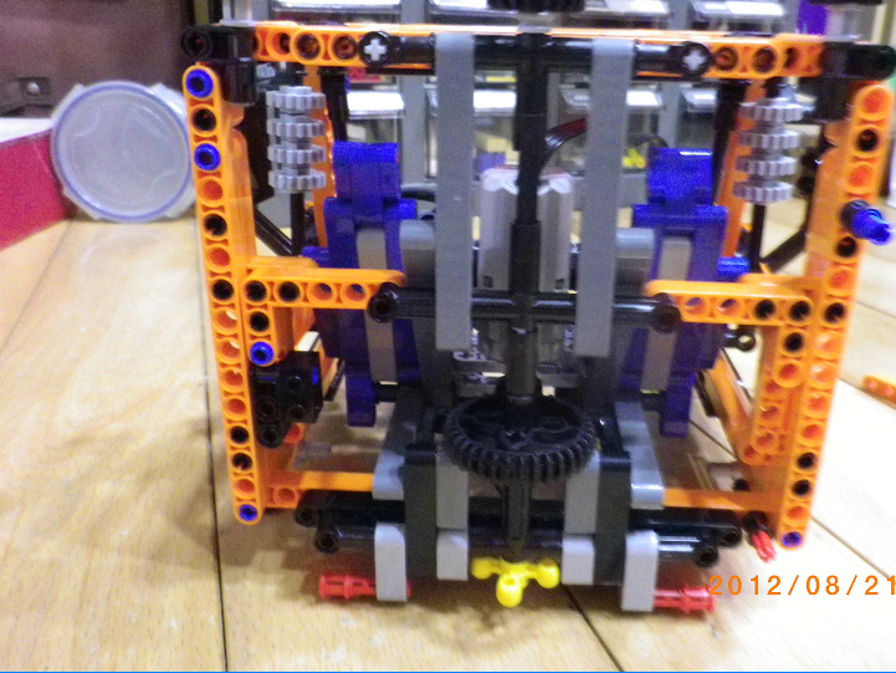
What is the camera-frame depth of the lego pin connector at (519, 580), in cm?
21.3
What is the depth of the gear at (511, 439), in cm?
19.8
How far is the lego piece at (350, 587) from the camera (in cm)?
21.4
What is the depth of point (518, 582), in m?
0.209
